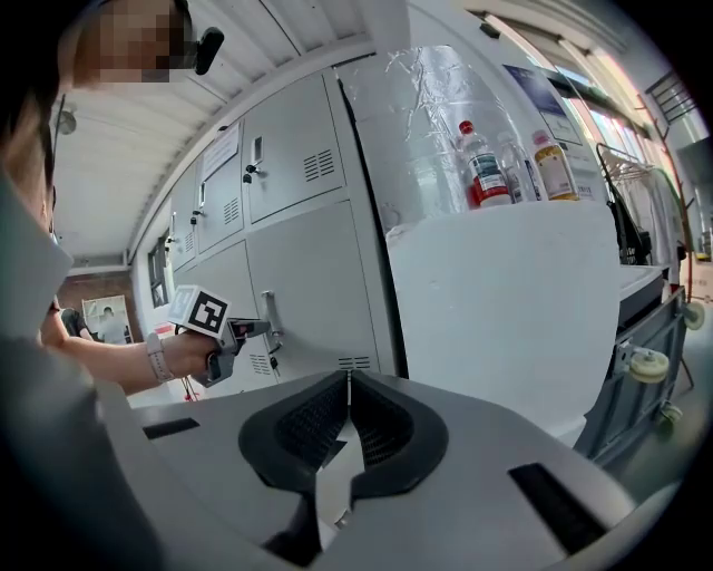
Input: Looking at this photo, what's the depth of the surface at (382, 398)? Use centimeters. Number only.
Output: 7
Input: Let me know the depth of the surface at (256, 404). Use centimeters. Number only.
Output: 6
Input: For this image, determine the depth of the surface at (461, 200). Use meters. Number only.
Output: 0.32
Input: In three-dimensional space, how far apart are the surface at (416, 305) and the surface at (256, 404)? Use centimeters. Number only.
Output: 23
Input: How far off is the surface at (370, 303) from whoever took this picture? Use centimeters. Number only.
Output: 32
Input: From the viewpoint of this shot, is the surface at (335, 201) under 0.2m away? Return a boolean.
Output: false
